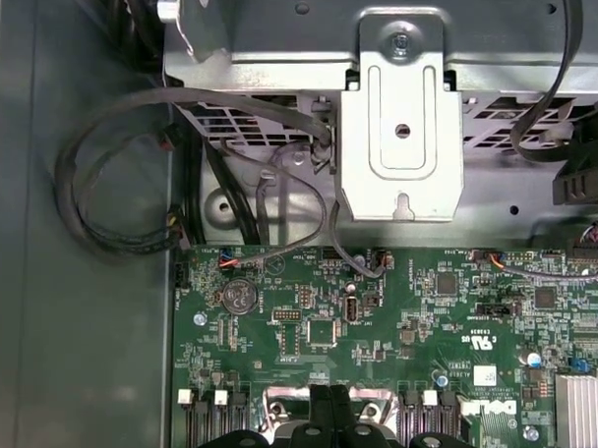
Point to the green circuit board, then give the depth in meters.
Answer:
(399, 327), 0.228 meters

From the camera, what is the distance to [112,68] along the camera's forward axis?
0.541ft

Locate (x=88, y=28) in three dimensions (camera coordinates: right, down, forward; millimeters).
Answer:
(-79, -74, 147)

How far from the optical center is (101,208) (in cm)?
15.6

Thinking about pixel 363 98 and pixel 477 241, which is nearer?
pixel 363 98

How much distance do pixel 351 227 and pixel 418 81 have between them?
109 millimetres

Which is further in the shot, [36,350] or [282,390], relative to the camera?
[282,390]

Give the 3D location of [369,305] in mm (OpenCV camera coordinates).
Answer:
(40, 47, 223)

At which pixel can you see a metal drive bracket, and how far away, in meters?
[399, 121], 0.154 meters

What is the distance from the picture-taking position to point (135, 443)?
0.188 m

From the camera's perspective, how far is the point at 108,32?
0.157 meters

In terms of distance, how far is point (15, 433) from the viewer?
11.0 centimetres

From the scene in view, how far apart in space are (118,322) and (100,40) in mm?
119

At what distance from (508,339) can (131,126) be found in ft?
0.769

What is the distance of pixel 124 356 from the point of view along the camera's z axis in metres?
0.178

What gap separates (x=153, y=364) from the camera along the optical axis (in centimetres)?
21.1

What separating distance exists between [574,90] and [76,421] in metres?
0.231

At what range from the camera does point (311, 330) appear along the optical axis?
0.229 meters

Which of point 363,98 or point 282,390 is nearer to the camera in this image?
point 363,98
